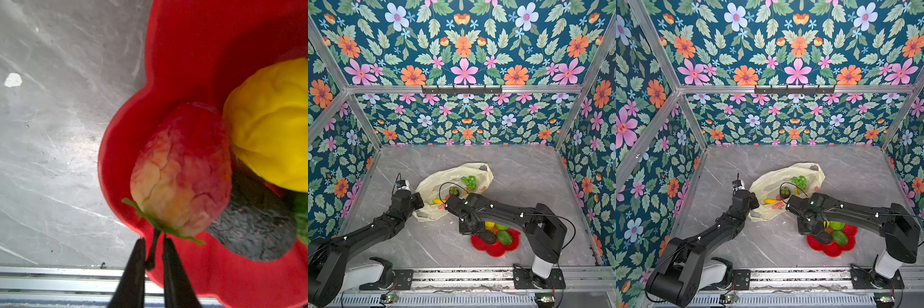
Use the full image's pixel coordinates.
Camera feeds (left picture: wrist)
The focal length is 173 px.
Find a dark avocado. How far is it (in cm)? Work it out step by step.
Location: (258, 226)
Edge pixels: (240, 256), (273, 192)
Apparent span = sqrt((273 - 240)**2 + (256 - 192)**2) = 72 px
Real span ~ 4.6 cm
Distance = focal length * real span / apparent span = 173 * 4.6 / 72 = 11.1 cm
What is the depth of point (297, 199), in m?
0.129
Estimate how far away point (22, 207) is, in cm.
16.9
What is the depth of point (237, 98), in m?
0.095
